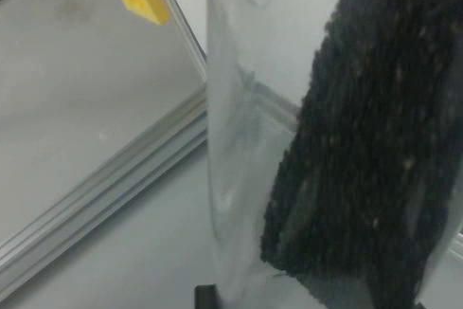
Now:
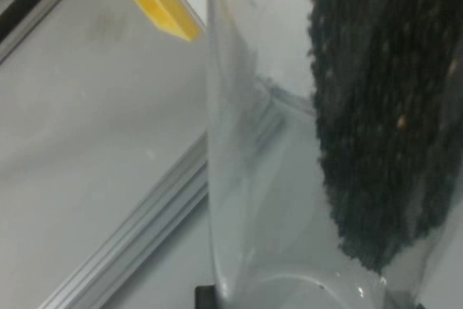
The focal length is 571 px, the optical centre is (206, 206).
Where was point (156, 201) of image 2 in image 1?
[101, 184]
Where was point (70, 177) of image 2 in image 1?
[13, 152]
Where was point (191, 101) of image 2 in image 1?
[150, 92]
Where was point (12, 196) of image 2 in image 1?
out of view
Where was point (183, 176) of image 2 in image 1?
[132, 163]
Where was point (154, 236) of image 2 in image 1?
[94, 219]
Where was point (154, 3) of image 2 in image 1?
out of view
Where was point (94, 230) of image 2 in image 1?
[31, 207]
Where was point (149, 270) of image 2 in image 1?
[83, 253]
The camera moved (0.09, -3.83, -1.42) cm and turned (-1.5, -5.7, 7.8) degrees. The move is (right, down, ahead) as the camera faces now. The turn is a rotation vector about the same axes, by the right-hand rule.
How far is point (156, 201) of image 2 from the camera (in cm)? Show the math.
Match in image 1: (101, 184)
Lens distortion: small
Corrected for the turn = (101, 184) rotated by (1.5, 5.7, -7.8) degrees = (156, 180)
Shift in y = 180 − 201 = -21 px
Pixels from centre = 180 − 206 = -26 px
Depth = (focal length × move down − pixels from centre × move ahead) ÷ shift = (571 × (-3.83) − (-26) × (-1.42)) ÷ (-21) = (-2186.93 − 36.92) ÷ (-21) = -2223.85 ÷ (-21) = 105.9 cm
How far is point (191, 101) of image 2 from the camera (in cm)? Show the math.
Match in image 1: (150, 92)
Lens distortion: small
Corrected for the turn = (150, 92) rotated by (1.5, 5.7, -7.8) degrees = (191, 82)
Shift in y = 82 − 101 = -19 px
Pixels from centre = 82 − 206 = -124 px
Depth = (focal length × move down − pixels from centre × move ahead) ÷ shift = (571 × (-3.83) − (-124) × (-1.42)) ÷ (-19) = (-2186.93 − 176.08) ÷ (-19) = -2363.01 ÷ (-19) = 124.4 cm
